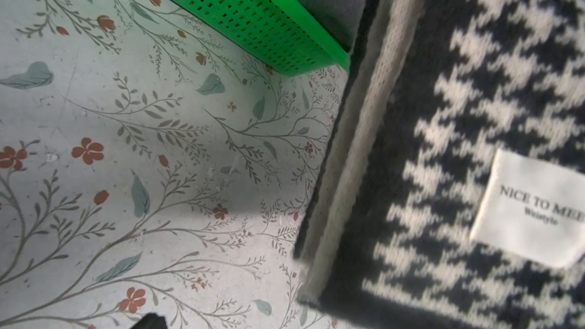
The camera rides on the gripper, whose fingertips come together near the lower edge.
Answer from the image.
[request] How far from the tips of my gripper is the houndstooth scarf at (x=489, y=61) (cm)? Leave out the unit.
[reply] 13.5
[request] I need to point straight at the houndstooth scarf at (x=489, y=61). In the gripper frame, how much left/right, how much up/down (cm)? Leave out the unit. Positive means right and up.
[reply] [9.0, 7.7]
